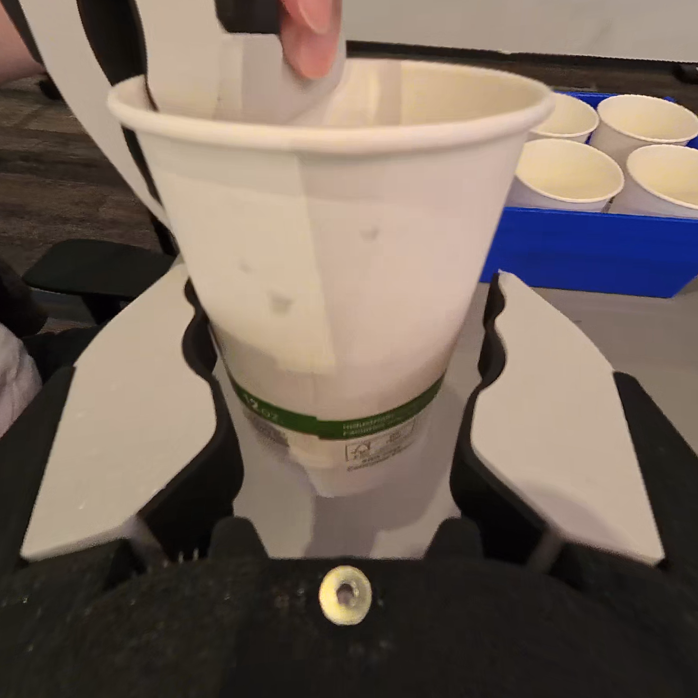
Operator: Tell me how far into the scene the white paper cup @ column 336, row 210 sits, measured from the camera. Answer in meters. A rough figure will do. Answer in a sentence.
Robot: Looking through the camera, the white paper cup @ column 336, row 210 is about 0.06 m away.
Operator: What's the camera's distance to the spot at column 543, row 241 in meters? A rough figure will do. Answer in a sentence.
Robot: In this image, the depth of the spot at column 543, row 241 is roughly 0.35 m.
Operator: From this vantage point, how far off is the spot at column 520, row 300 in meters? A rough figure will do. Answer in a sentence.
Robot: Measured from the camera, the spot at column 520, row 300 is 0.11 m away.
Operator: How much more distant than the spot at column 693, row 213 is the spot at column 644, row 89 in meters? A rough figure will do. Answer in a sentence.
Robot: Compared with the spot at column 693, row 213, the spot at column 644, row 89 is farther from the lens by 1.87 m.
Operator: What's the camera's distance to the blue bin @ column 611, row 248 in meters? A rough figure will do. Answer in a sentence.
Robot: The camera sees the blue bin @ column 611, row 248 at a depth of 0.35 m.
